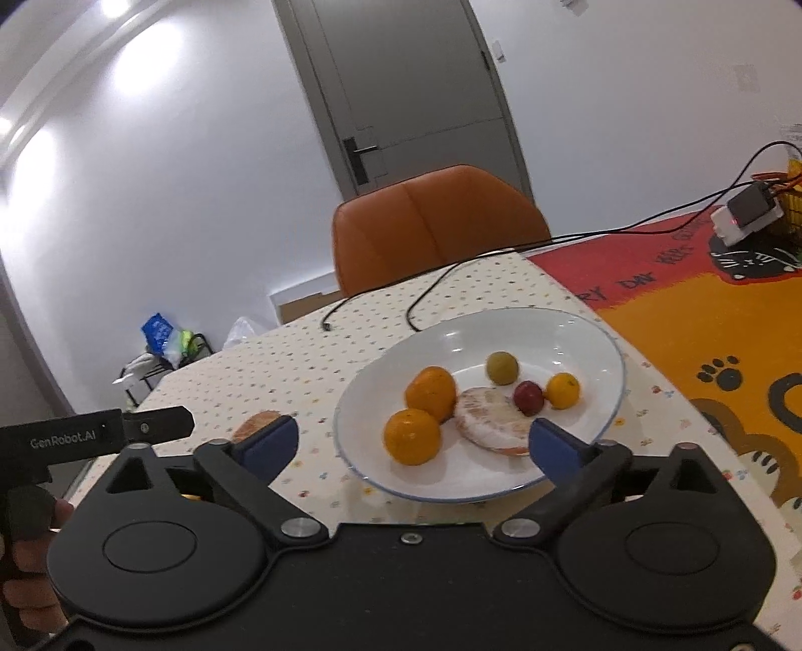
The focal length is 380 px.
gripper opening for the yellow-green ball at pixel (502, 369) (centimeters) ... 2.6
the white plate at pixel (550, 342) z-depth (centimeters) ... 29.4
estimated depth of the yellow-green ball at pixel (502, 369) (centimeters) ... 28.4
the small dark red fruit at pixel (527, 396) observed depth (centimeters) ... 24.4
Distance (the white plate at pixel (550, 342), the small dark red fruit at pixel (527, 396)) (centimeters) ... 7.1
